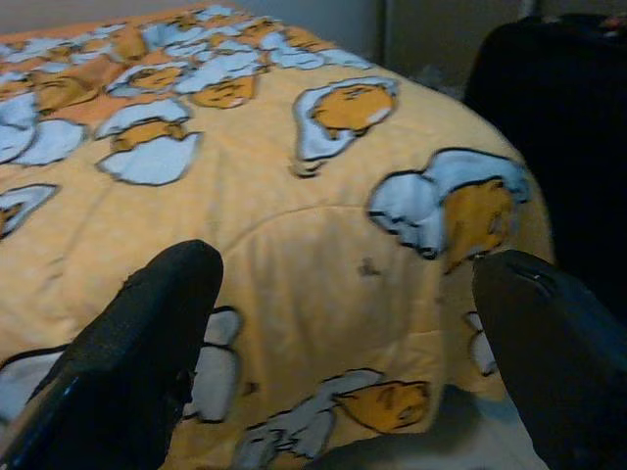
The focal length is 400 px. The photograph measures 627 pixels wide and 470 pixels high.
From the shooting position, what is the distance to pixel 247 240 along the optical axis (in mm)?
426

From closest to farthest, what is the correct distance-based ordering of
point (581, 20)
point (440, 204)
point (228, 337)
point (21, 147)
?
point (228, 337) → point (440, 204) → point (21, 147) → point (581, 20)

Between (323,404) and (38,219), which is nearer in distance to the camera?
(38,219)

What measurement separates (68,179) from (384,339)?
0.446 metres

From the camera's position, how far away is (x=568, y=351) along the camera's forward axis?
6.6 centimetres

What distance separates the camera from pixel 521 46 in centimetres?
89.3

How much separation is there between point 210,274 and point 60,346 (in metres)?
0.345

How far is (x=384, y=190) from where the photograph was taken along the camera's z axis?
0.471m

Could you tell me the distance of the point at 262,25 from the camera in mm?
996

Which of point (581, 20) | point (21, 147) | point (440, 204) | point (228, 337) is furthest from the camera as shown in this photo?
point (581, 20)

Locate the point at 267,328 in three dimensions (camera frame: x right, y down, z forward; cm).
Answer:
(-5.4, 10.1, 43.7)

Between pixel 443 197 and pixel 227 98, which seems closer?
pixel 443 197

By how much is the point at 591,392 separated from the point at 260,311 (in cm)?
38.6

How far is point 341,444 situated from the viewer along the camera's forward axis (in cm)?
63.3

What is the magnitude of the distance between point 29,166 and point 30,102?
22.2 cm

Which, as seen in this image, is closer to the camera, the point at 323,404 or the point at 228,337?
the point at 228,337

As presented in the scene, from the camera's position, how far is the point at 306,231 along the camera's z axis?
17.51 inches

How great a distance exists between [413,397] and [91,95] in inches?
29.34

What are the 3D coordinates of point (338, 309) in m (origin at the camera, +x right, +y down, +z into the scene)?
(0.024, 0.086, 0.464)

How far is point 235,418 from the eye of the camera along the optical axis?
46.3 cm

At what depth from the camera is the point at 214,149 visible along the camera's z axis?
1.688 ft

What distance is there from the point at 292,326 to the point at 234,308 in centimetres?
7.1

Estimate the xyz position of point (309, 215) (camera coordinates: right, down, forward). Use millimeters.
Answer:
(-9, -22, 450)
